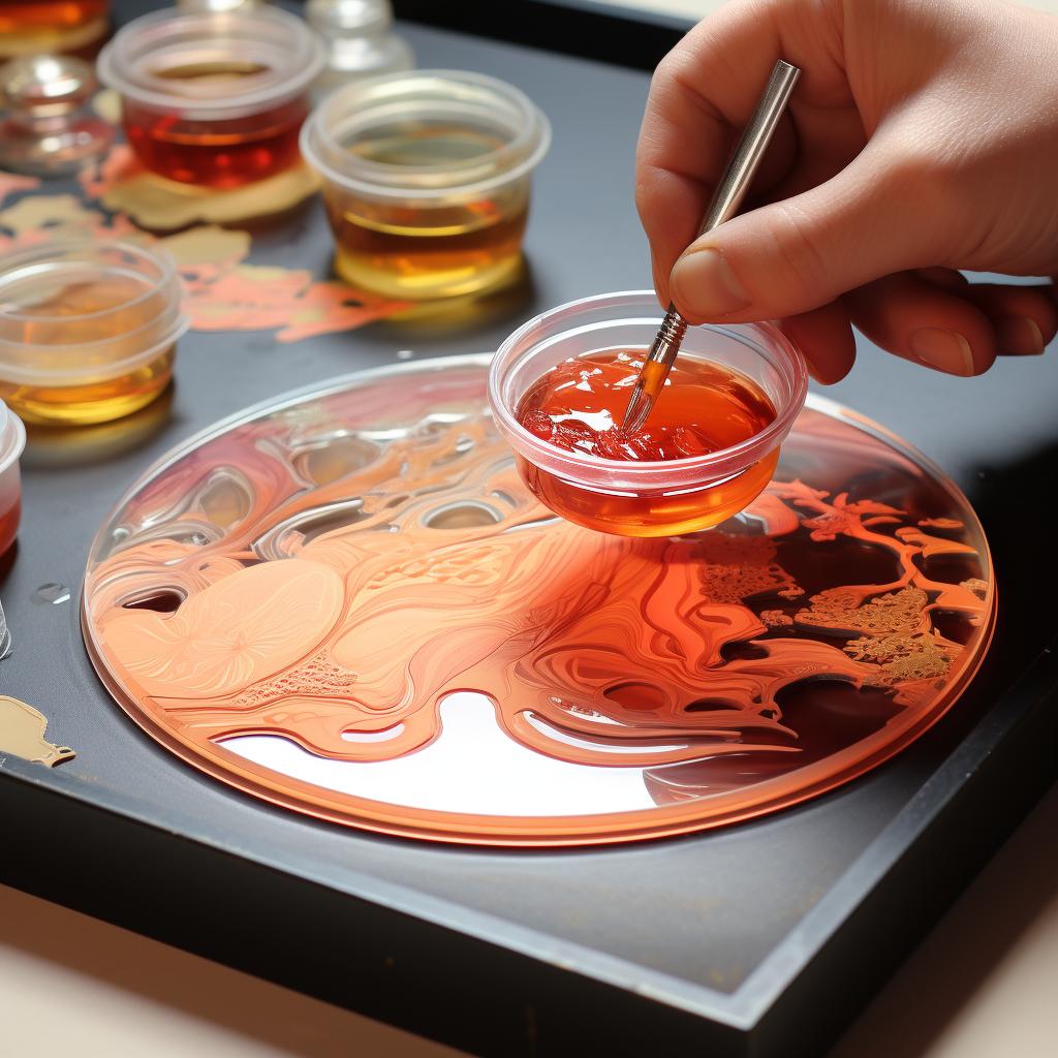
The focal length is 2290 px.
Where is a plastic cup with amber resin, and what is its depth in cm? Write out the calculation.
Pixel: (638, 478)
Endpoints: (489, 399), (787, 431)
Size in the image = sqrt((787 - 489)**2 + (431 - 399)**2) = 300 px
Real size ~ 7.3 cm
Distance from the camera = focal length * real size / size in the image = 2290 * 7.3 / 300 = 55.7 cm
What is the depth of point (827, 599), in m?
0.56
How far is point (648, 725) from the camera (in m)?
0.53
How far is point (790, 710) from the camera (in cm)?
53.1
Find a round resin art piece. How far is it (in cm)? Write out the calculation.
Pixel: (527, 623)
Endpoints: (89, 604), (984, 643)
Size in the image = sqrt((984 - 89)**2 + (643 - 604)**2) = 896 px
Real size ~ 21.7 cm
Distance from the camera = focal length * real size / size in the image = 2290 * 21.7 / 896 = 55.5 cm
